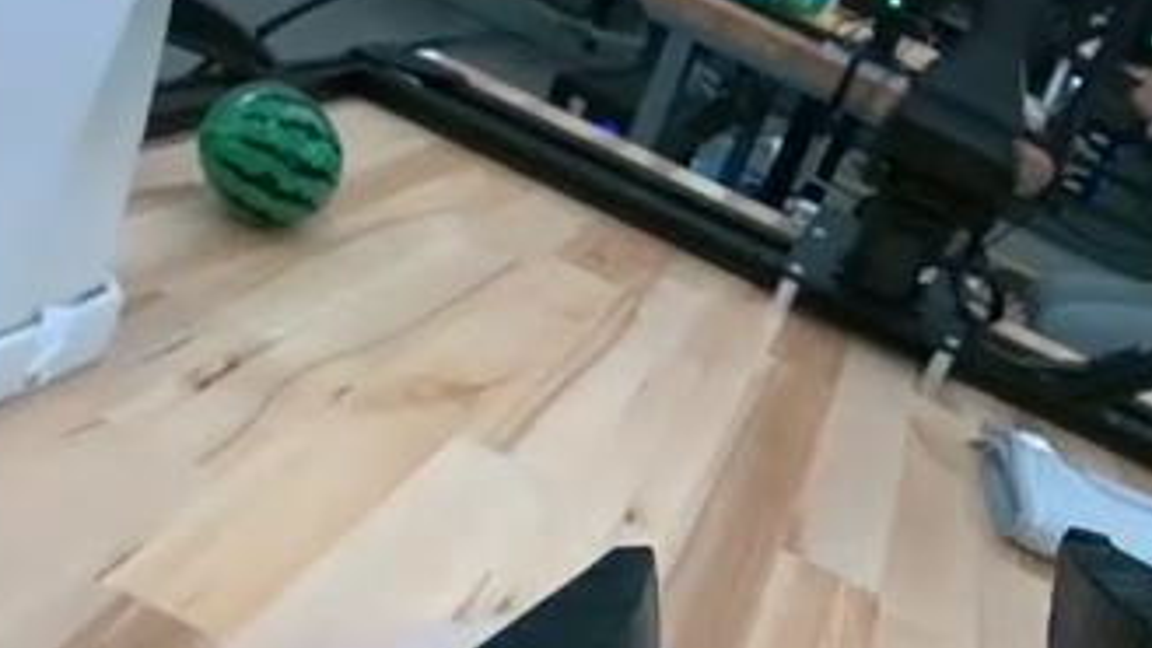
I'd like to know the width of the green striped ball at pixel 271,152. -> Roughly 60 millimetres.
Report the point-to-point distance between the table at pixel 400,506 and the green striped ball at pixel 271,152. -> Roughly 206 millimetres.
